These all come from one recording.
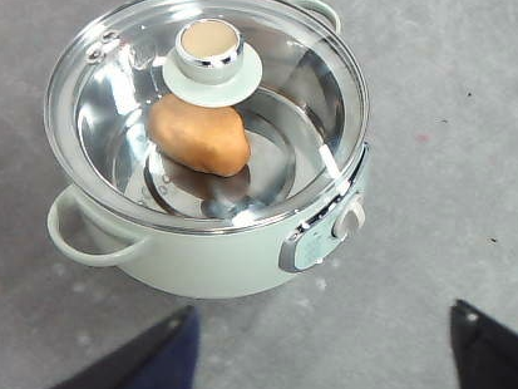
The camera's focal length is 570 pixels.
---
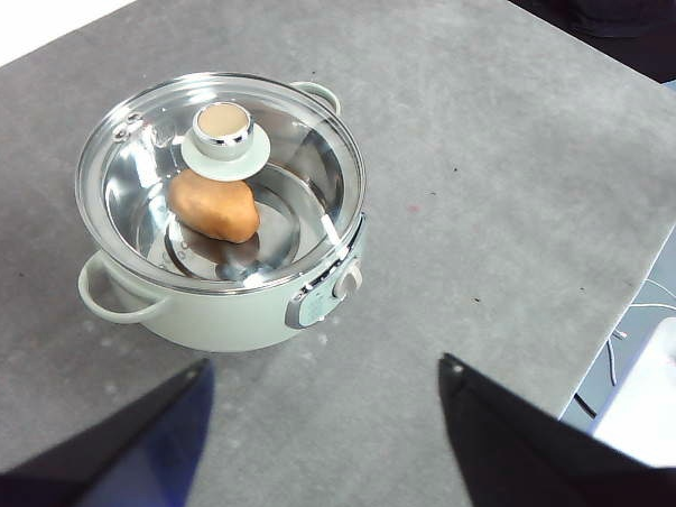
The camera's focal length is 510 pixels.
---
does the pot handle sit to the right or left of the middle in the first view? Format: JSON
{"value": "left"}
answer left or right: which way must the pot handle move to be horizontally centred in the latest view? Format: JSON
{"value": "right"}
